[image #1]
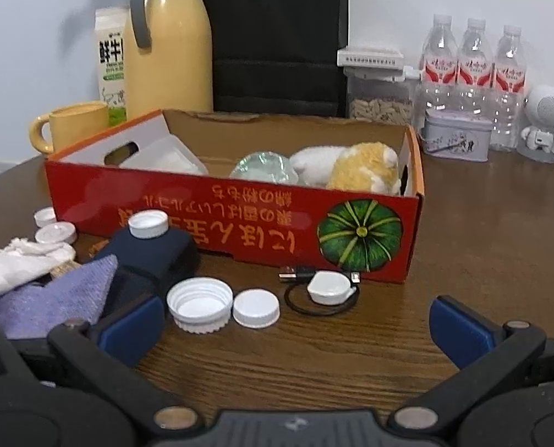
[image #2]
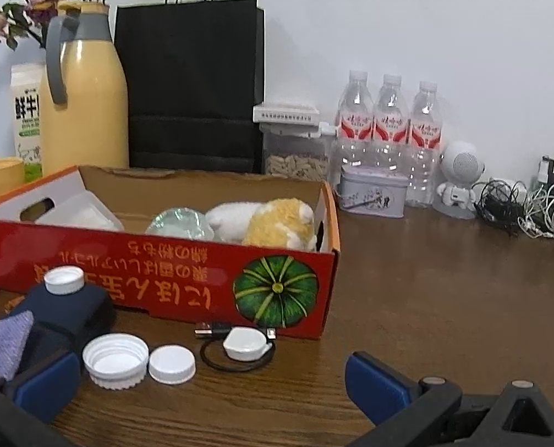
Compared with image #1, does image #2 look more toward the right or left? right
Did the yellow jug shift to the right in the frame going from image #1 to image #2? no
